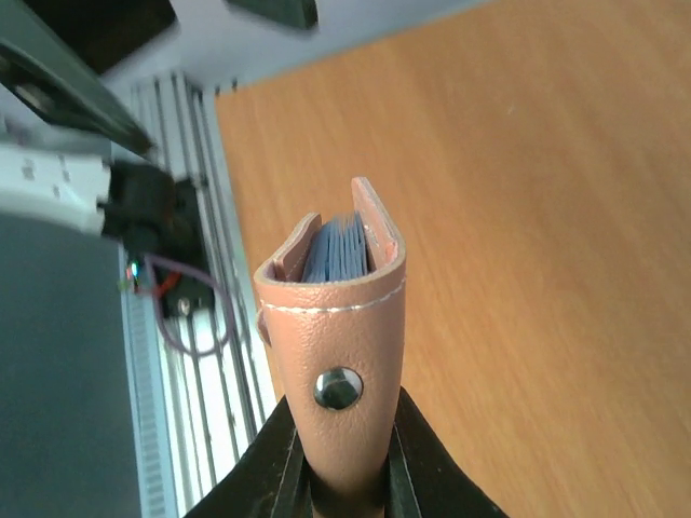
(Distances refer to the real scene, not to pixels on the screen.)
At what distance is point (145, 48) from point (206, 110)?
1.659ft

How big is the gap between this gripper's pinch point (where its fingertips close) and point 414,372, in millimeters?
384

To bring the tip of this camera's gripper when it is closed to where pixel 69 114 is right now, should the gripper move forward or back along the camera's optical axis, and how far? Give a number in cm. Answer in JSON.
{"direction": "forward", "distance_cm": 6.0}

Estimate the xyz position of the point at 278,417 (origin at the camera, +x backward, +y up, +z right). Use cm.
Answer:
(-7.6, -2.9, -1.2)

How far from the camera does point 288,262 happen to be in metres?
0.075

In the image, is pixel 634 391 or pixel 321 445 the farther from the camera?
pixel 634 391

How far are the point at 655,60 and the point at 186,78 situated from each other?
0.682 m

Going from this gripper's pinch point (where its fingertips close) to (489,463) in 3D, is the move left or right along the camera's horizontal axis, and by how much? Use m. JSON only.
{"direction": "right", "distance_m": 0.145}

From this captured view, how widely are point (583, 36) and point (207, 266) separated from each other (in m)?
0.602

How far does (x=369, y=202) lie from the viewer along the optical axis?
0.086 metres

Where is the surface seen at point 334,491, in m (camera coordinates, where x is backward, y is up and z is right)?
(-0.071, -0.040, -0.001)

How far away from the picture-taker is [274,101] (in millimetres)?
633

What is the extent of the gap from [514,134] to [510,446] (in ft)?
1.226

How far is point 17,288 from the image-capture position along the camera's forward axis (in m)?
0.582

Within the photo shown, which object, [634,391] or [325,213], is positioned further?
[325,213]

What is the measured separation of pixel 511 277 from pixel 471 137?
0.645ft

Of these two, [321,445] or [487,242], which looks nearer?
[321,445]

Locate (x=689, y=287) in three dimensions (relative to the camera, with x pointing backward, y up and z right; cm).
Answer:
(-44.6, -3.4, 36.8)

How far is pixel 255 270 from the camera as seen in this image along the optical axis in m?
0.537

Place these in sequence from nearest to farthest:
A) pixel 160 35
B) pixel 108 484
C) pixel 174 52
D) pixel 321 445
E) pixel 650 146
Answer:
pixel 321 445
pixel 160 35
pixel 108 484
pixel 650 146
pixel 174 52

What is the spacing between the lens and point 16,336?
0.556 metres

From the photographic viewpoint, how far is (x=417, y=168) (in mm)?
552

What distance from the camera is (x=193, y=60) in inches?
26.68

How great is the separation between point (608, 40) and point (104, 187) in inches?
26.05

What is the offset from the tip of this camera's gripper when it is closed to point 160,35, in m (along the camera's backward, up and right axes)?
(-0.090, 0.131, -0.081)

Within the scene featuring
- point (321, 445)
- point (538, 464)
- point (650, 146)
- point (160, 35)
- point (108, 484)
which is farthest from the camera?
point (650, 146)

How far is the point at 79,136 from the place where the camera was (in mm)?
667
